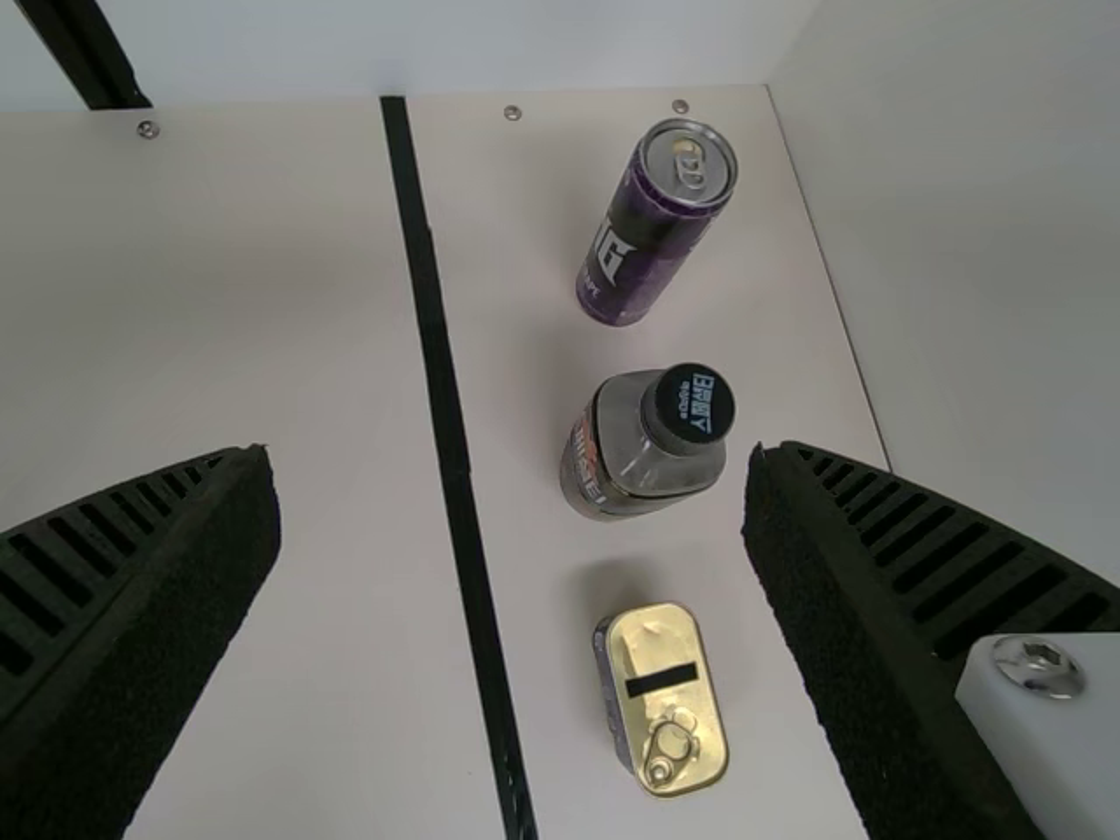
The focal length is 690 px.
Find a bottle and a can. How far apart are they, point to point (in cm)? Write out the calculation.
Bottle: pixel (643, 450), depth: about 32.6 cm
Can: pixel (683, 170), depth: about 35.8 cm
Gap in the image plane: about 14.7 cm
Depth gap = 35.8 - 32.6 = 3.2 cm
Distance = sqrt(gap in the image plane^2 + depth gap^2) = sqrt(14.7^2 + 3.2^2) = 15.0 cm
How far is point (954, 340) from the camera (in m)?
0.436
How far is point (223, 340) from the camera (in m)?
0.438
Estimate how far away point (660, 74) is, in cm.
55.0
